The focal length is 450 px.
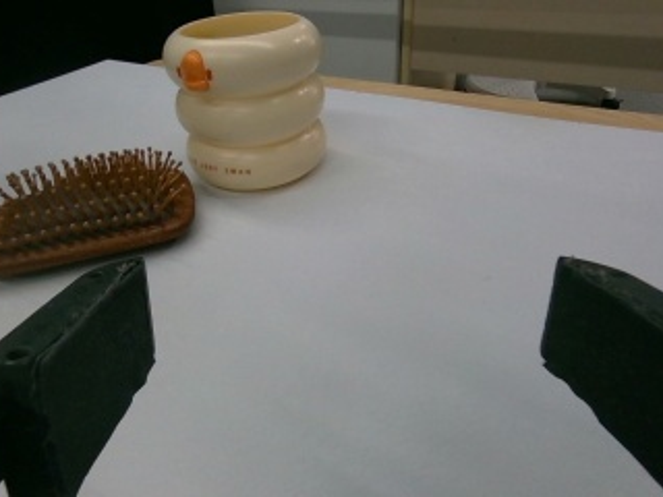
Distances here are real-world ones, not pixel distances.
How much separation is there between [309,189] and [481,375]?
0.173 meters

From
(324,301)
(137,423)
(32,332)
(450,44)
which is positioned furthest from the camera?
(450,44)

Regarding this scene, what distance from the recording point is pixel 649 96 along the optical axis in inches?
51.25

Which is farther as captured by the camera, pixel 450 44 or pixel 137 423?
pixel 450 44

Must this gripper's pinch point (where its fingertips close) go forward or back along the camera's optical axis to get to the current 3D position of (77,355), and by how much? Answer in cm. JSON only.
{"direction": "back", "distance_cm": 4.6}

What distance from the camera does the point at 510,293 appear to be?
8.74 inches

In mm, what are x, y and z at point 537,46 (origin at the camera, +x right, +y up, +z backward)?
(574, 565, -1282)

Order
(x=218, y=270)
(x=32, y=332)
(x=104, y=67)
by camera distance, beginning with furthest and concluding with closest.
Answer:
(x=104, y=67) → (x=218, y=270) → (x=32, y=332)

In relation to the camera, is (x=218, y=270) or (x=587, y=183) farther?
(x=587, y=183)

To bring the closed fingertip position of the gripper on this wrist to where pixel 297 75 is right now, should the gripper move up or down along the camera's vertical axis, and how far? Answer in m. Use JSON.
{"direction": "up", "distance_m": 0.114}

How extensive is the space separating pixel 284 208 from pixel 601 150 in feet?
0.772

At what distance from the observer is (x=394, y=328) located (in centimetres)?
20.7

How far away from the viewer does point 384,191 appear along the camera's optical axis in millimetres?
304

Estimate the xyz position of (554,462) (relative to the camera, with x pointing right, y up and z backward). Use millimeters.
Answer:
(76, -73, -157)

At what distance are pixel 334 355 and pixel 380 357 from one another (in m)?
0.020

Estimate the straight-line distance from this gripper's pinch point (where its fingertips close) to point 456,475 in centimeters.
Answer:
9.1

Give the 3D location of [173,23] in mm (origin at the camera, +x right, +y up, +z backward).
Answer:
(-511, 725, -1417)

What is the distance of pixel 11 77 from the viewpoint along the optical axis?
1.236m

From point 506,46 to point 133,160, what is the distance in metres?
1.320

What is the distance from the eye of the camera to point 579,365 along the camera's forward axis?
3.49 inches

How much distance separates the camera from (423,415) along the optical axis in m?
0.173

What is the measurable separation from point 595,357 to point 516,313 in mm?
132

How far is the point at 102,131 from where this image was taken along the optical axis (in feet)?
1.369

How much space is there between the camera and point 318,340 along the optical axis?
20.4 centimetres

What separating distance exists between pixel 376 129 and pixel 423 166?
78 mm

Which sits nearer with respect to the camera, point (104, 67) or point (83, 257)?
point (83, 257)

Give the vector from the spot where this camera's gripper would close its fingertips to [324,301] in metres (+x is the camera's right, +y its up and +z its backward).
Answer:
(-0.007, -0.020, -0.111)
